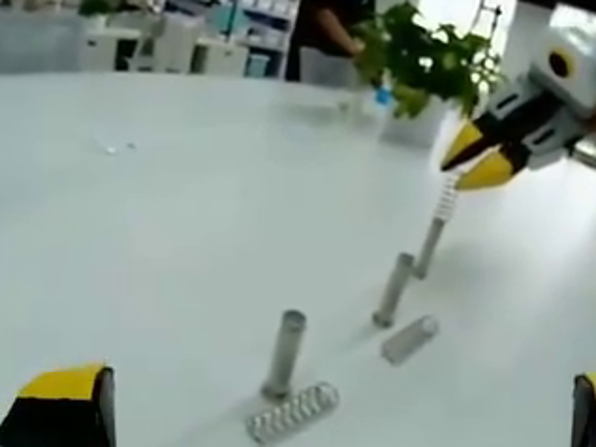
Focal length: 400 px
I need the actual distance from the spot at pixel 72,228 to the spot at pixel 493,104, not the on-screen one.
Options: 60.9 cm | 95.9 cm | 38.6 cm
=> 38.6 cm
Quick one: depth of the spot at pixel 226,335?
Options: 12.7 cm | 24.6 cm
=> 24.6 cm
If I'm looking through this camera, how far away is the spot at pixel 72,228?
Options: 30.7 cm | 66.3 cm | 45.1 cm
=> 30.7 cm
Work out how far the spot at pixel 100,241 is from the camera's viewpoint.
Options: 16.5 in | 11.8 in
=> 11.8 in
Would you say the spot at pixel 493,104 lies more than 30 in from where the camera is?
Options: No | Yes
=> No
